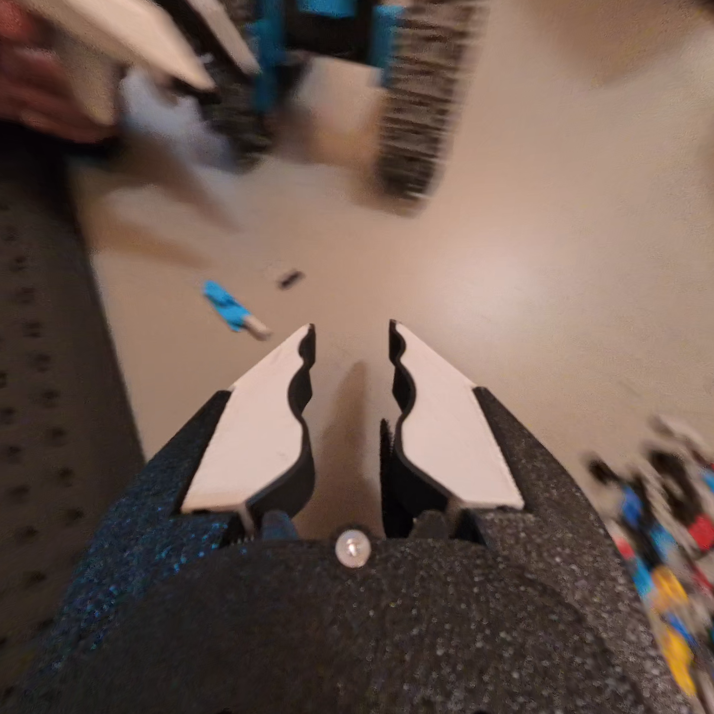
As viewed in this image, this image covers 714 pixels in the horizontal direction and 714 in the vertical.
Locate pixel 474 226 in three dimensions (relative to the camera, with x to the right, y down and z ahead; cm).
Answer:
(8.0, -8.9, 20.4)

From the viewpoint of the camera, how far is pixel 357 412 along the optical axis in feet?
0.59

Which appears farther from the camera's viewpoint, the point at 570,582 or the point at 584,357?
the point at 584,357

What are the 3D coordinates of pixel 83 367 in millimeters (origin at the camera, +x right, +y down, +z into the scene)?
(-154, 6, 169)

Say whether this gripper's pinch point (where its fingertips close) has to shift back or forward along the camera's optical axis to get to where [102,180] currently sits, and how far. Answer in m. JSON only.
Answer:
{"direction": "forward", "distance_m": 0.057}

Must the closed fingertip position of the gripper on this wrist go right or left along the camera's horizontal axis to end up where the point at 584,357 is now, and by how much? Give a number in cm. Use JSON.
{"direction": "right", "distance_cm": 14.2}

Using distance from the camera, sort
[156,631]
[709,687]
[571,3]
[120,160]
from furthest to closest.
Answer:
[571,3] > [120,160] > [709,687] > [156,631]

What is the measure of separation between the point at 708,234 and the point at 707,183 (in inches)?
1.57

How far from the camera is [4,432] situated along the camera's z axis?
6.27 inches

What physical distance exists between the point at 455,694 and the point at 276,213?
22.9 centimetres

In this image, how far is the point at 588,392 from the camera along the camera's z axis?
183mm

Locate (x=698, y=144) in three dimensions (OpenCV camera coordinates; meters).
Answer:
(0.243, -0.152, 0.213)

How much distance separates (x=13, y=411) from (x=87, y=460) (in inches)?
1.98

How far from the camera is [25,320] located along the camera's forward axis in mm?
170

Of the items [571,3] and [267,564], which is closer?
[267,564]

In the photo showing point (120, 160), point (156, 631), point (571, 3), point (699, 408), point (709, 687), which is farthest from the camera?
point (571, 3)

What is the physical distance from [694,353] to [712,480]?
0.07 meters

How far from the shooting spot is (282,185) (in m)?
0.21

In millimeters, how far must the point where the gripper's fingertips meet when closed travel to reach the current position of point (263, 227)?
109

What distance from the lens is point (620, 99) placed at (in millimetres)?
221

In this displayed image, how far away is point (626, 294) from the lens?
0.19 metres

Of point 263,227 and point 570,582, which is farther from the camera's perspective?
point 263,227

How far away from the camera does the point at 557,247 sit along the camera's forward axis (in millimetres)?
200

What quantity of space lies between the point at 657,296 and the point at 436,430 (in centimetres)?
21.6

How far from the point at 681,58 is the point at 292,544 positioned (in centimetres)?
40.4

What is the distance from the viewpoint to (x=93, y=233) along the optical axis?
202 millimetres

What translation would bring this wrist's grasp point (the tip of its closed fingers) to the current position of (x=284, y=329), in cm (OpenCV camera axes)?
(-4.6, -0.3, 3.9)
